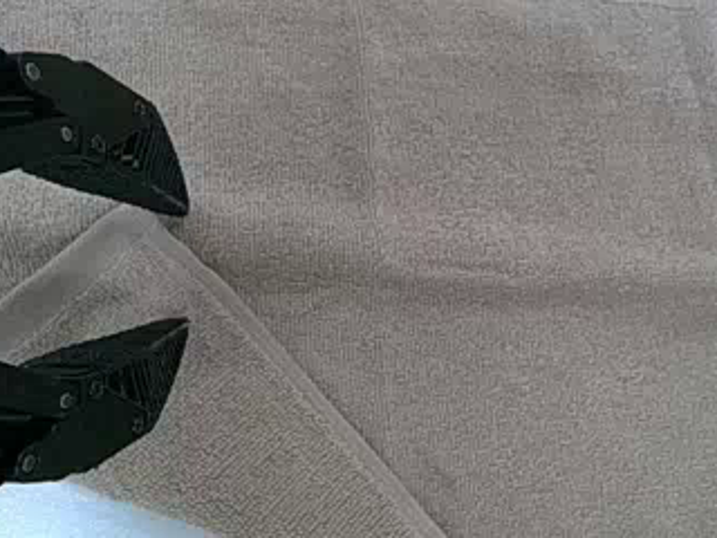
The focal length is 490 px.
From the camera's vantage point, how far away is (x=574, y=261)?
9.49 inches

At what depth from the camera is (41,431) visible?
11.3 centimetres

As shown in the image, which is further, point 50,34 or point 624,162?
point 624,162

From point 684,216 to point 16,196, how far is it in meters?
0.321

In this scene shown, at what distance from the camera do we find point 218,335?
20.6cm

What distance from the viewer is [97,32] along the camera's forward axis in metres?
0.214

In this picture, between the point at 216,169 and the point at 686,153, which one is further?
the point at 686,153

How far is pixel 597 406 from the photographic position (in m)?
0.233

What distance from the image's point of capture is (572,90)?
25.6cm

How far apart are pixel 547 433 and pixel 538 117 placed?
0.157 metres

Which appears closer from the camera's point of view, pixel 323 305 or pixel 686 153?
pixel 323 305

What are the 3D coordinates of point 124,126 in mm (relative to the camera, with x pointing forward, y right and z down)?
(146, -71, -43)

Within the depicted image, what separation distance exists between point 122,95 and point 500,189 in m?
0.171

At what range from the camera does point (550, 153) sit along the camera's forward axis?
24.8cm

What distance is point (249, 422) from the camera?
0.670ft

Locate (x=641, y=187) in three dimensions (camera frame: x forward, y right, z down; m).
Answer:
(0.255, 0.150, -0.043)

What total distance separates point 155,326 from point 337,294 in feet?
0.259

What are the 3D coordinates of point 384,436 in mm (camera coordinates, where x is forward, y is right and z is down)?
(214, 11, 74)

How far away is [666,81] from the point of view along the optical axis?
0.879 ft

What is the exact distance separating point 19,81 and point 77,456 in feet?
0.306

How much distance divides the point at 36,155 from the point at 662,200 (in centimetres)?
27.7
